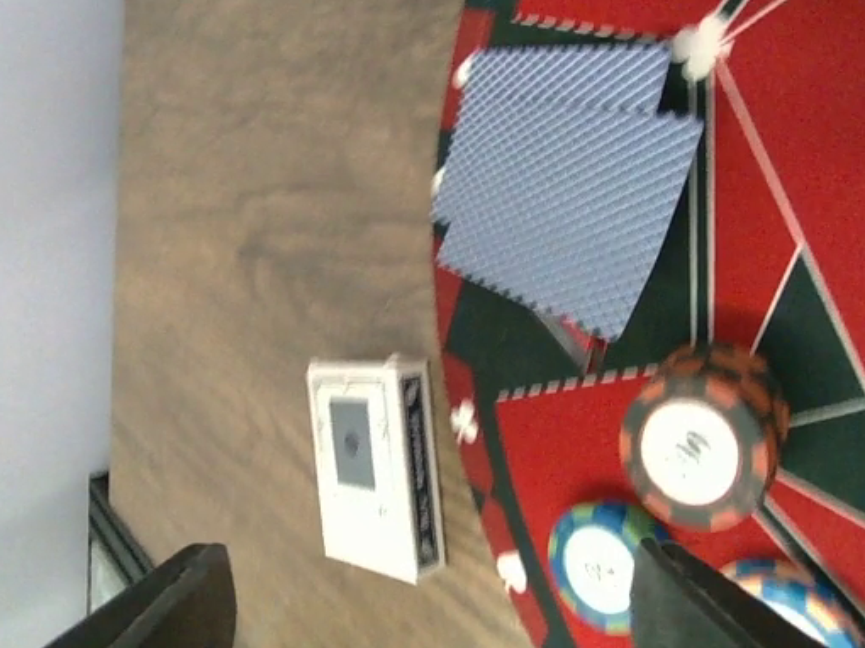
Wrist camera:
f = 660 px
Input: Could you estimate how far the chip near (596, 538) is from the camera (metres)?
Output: Roughly 0.211 m
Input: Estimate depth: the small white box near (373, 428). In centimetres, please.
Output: Roughly 27.9 cm
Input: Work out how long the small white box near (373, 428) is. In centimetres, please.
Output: Roughly 9.2 cm
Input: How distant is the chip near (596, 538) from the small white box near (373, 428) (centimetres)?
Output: Roughly 10.6 cm
